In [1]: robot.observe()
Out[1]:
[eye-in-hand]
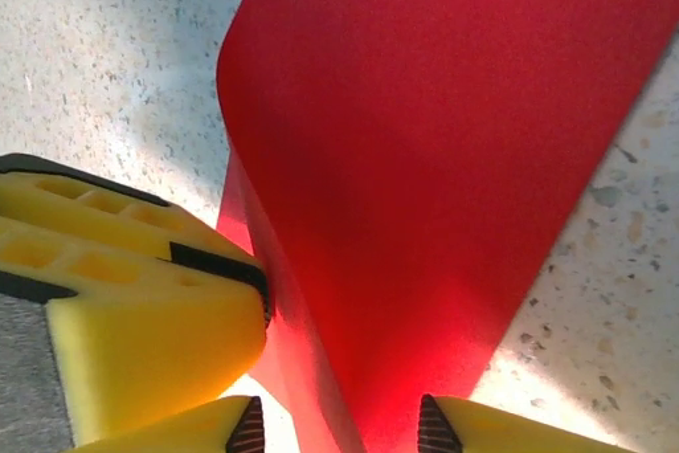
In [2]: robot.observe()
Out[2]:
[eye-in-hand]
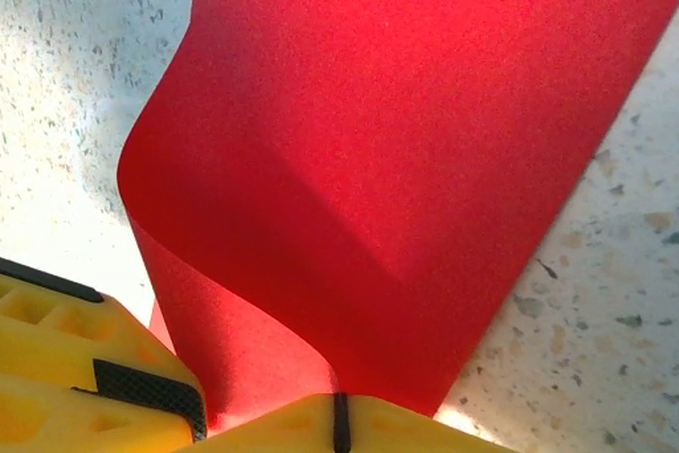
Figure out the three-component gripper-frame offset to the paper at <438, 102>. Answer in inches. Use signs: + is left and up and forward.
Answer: [-0.6, +2.1, +0.6]
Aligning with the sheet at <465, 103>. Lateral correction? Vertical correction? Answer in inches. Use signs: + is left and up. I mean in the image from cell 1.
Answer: [-0.9, +2.0]
